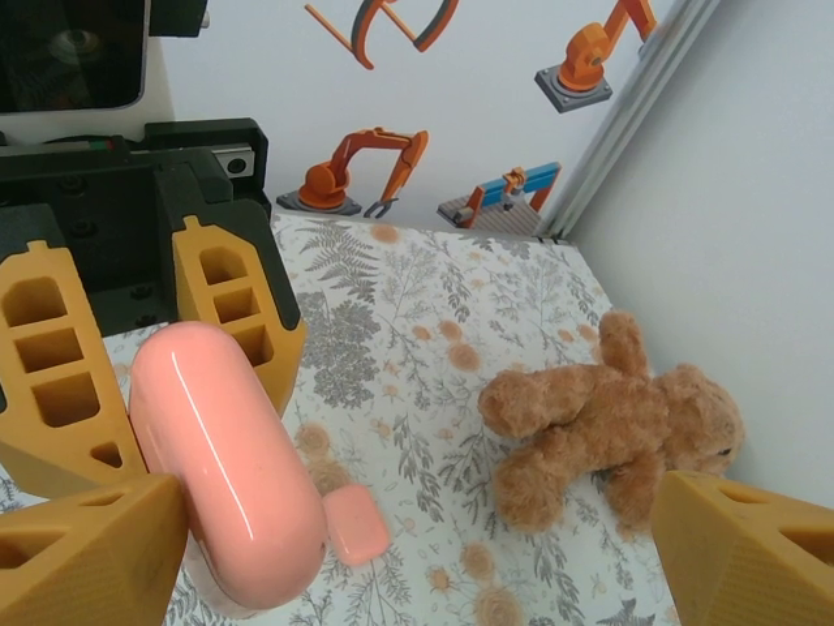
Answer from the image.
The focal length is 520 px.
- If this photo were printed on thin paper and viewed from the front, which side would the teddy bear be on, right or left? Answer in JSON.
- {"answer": "right"}
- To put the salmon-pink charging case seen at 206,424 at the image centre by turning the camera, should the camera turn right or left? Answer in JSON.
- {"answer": "left"}
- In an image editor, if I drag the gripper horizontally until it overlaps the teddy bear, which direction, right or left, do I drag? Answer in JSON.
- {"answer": "right"}
